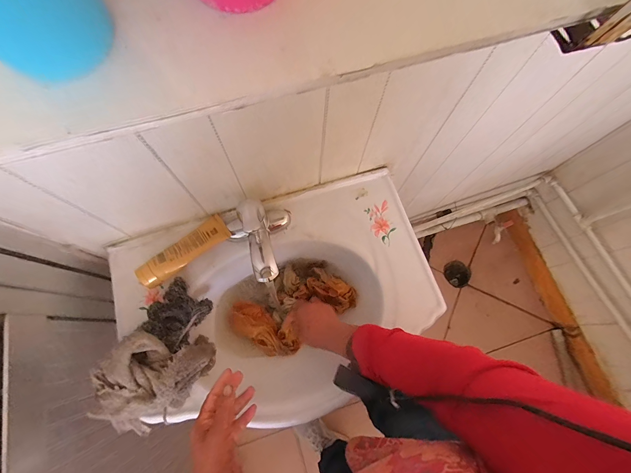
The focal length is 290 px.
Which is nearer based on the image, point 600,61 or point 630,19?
point 630,19

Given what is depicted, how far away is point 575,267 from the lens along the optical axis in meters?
1.112

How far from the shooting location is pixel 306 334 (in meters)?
0.510

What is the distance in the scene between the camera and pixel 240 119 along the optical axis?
0.386 meters

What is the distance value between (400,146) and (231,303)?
497 millimetres

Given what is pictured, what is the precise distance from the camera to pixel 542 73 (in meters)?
0.551

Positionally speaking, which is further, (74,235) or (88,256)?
(88,256)

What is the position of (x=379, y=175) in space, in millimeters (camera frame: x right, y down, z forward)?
(140, -134, 634)

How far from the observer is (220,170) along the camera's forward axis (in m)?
0.465

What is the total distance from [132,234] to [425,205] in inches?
37.95

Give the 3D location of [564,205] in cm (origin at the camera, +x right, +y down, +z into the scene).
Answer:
(92.7, -11.6, 107.4)

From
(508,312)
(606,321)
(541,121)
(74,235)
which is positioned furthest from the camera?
(508,312)

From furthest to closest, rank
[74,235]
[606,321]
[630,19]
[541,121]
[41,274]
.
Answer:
[606,321] > [541,121] > [74,235] > [41,274] > [630,19]

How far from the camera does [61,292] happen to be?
1.640 feet

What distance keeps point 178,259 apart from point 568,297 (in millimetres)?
1443

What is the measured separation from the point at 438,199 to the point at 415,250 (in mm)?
576

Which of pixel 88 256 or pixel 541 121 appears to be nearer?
pixel 88 256

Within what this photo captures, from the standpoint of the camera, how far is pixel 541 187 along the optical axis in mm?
1139

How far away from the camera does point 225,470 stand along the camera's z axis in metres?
0.337

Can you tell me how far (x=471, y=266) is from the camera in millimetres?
1523

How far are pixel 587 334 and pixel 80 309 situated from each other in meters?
1.646

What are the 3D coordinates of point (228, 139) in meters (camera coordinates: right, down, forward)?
(-0.123, -0.137, 0.407)
